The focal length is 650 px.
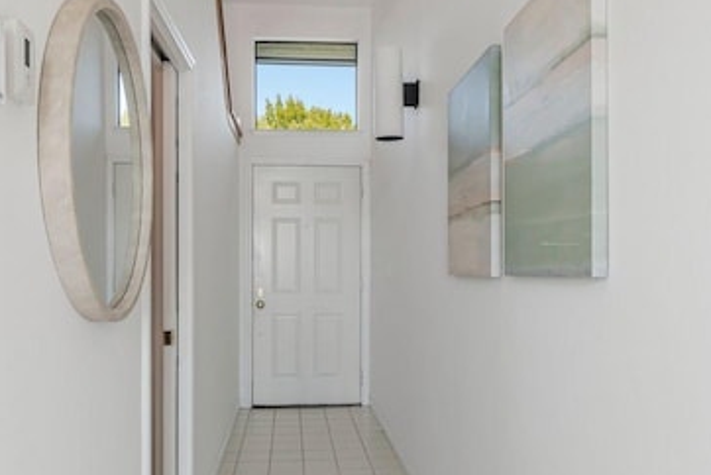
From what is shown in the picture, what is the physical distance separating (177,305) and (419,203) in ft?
4.69

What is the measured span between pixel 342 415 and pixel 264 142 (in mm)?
2262

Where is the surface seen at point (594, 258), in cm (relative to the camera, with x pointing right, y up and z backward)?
(48, -4, -132)

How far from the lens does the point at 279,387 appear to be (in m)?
5.20

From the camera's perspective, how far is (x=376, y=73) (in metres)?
3.85

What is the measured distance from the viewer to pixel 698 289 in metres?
1.02

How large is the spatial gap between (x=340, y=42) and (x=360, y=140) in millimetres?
852

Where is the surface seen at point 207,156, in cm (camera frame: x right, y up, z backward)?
(-74, 40, -323)

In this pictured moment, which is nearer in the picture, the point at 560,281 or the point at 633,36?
the point at 633,36

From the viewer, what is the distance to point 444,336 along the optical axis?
2.79 metres

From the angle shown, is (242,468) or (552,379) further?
(242,468)

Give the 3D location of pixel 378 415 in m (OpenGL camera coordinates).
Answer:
(0.17, -1.33, -4.76)

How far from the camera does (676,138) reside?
1.09 m

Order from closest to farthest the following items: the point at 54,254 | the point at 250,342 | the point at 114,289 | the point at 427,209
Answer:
1. the point at 54,254
2. the point at 114,289
3. the point at 427,209
4. the point at 250,342

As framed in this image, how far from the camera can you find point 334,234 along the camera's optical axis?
528cm

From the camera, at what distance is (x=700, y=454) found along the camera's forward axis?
996 mm

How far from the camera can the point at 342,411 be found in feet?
16.7

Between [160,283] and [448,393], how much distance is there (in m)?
1.28

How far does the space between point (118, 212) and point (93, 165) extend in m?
0.16

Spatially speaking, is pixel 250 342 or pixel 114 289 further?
pixel 250 342

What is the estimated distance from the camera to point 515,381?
1.85 meters

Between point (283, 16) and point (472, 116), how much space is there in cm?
351

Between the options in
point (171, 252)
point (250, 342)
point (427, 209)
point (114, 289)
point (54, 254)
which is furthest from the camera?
point (250, 342)
